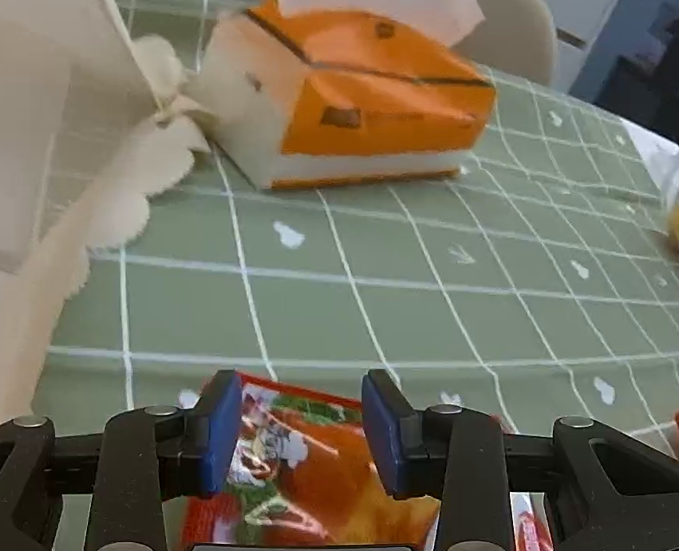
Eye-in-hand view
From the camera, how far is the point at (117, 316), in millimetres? 194 mm.
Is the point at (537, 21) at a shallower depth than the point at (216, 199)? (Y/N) N.
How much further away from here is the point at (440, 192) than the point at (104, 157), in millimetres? 107 mm.
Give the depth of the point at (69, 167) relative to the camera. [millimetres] 232 mm.
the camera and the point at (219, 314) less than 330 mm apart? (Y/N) Y.
